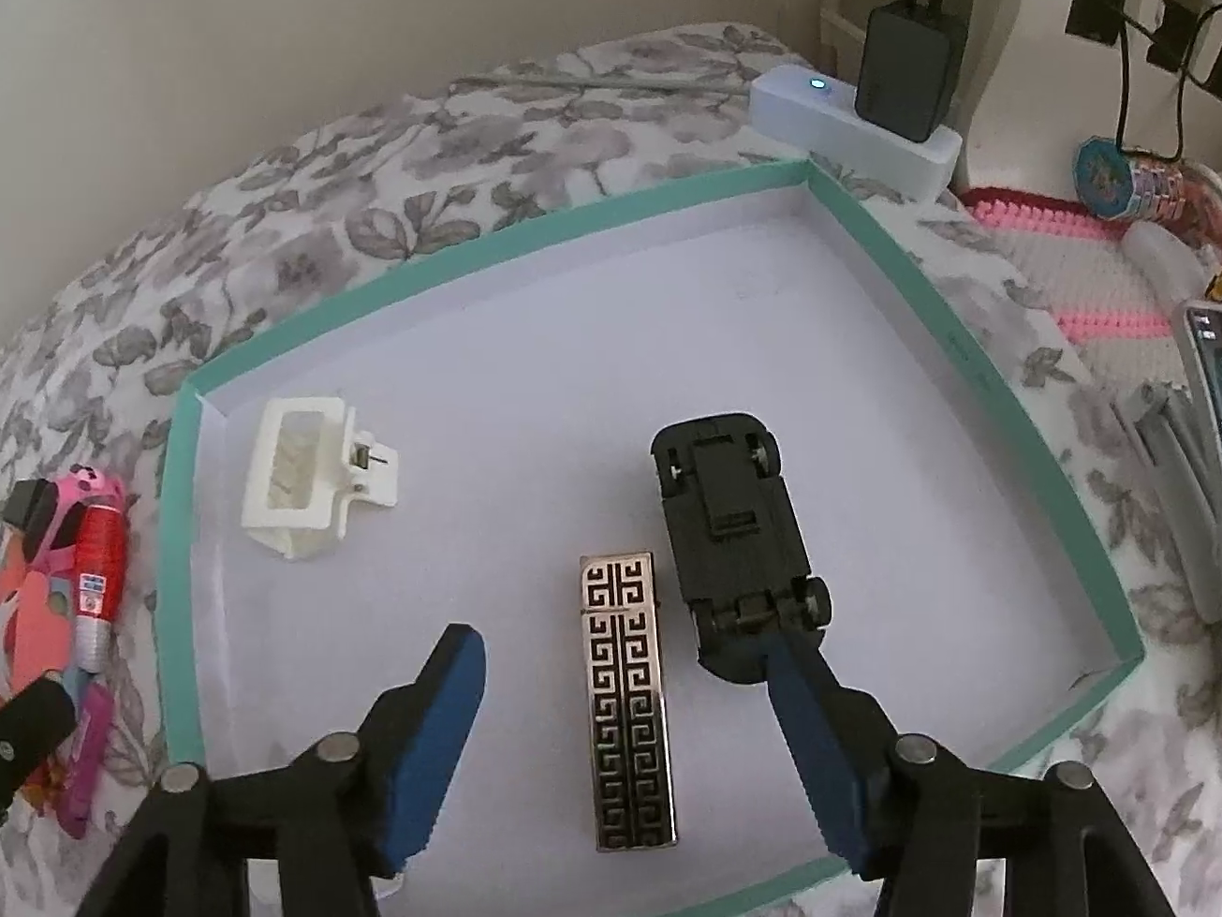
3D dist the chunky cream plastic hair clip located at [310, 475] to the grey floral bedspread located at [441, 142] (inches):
9.6
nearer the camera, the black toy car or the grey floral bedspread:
black toy car
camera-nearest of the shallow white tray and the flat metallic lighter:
flat metallic lighter
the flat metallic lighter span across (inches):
0.7
